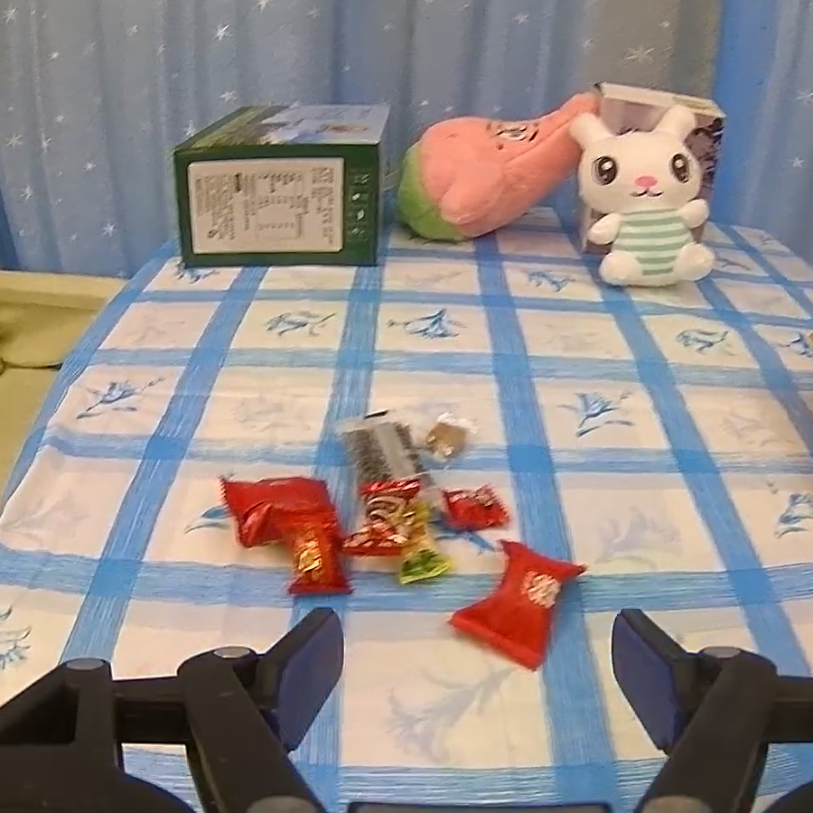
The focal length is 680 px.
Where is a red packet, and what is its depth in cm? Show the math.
Location: (518, 602)
Edge pixels: (491, 650), (540, 553)
Apparent size = √((540 − 491)² + (650 − 553)²) = 109 px
Actual size ≈ 5.4 cm
Depth = focal length × actual size / apparent size = 680 × 5.4 / 109 = 33.7 cm
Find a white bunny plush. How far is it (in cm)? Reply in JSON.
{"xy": [648, 203], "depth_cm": 61.5}
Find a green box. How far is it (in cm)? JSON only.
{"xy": [282, 199], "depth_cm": 59.8}
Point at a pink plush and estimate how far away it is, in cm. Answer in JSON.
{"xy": [490, 176], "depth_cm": 66.0}
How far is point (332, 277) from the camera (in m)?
0.623
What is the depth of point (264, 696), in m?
0.091
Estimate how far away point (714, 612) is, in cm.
34.7
